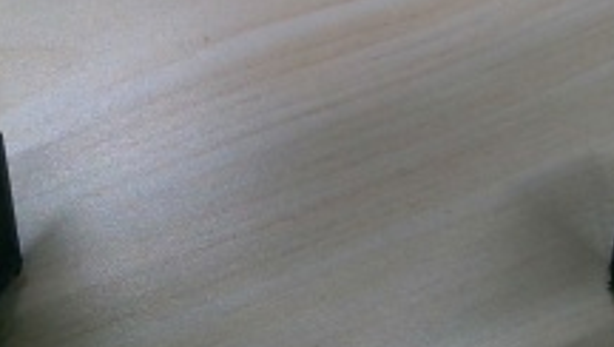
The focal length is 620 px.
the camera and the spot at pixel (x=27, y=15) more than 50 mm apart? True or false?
true

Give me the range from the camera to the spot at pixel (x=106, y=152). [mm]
103 mm

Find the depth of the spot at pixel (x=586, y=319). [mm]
98 mm

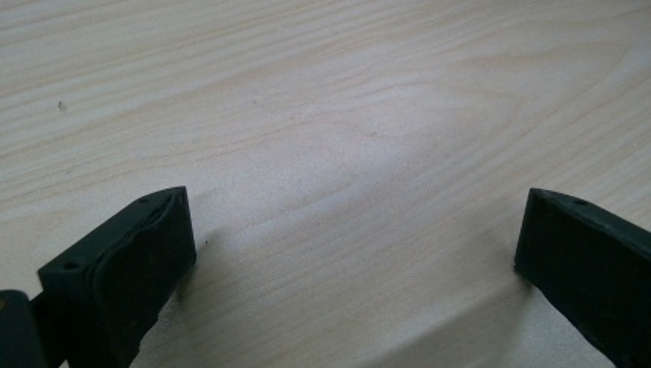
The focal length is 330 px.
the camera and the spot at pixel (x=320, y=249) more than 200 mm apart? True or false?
false

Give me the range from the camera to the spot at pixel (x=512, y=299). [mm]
92 mm

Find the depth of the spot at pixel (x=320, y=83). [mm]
126 mm

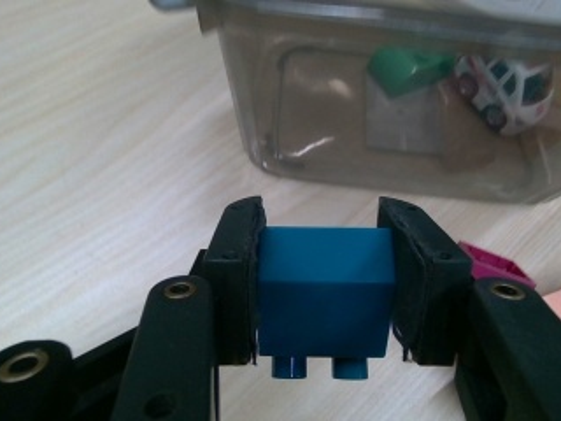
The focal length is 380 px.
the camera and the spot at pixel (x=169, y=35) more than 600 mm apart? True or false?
false

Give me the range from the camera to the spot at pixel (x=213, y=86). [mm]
264 mm

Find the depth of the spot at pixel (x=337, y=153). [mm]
206 mm

